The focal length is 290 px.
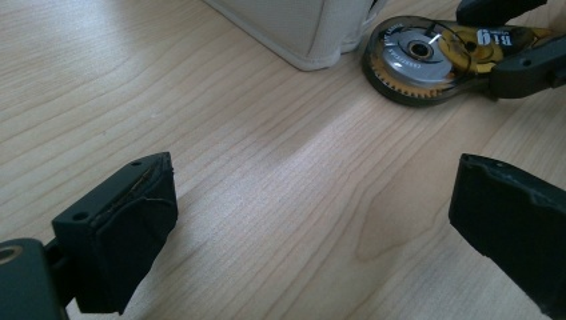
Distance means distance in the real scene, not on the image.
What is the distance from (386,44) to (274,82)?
0.06m

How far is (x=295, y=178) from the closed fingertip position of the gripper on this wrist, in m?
0.005

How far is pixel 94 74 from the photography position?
12.5 cm

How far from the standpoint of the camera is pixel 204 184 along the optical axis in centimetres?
10.7

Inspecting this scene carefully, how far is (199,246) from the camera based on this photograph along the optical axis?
0.317 ft

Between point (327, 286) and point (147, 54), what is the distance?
4.96 inches

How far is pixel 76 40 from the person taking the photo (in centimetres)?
13.3

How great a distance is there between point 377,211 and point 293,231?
0.03 m

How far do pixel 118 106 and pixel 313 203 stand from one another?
8.9 centimetres

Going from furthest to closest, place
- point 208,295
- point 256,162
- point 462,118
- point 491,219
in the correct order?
1. point 462,118
2. point 256,162
3. point 208,295
4. point 491,219

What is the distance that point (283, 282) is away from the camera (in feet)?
0.31

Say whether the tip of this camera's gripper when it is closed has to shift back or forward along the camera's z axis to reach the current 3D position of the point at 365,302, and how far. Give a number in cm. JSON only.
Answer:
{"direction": "back", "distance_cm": 1.8}

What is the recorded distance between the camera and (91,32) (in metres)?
0.14

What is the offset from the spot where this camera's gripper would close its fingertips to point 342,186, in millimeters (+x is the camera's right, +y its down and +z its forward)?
(13, 4, 1)

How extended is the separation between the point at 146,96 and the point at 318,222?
0.09 m

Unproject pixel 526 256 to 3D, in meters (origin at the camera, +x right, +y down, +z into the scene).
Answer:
(0.053, 0.021, 0.062)

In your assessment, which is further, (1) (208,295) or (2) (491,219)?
(1) (208,295)

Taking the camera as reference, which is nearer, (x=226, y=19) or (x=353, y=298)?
(x=353, y=298)

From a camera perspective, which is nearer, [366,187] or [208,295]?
[208,295]

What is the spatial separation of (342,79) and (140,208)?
0.11m

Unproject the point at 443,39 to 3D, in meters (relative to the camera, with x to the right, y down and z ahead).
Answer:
(0.077, -0.057, 0.137)

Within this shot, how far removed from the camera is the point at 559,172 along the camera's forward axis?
12.9 cm

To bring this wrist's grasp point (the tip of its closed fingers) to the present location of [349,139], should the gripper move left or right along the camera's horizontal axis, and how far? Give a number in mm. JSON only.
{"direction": "right", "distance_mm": 18}

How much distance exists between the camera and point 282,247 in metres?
0.10

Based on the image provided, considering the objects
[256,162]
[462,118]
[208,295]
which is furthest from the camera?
[462,118]

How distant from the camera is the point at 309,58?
13.1 cm

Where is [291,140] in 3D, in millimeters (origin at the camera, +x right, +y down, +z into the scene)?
(4, -8, 121)
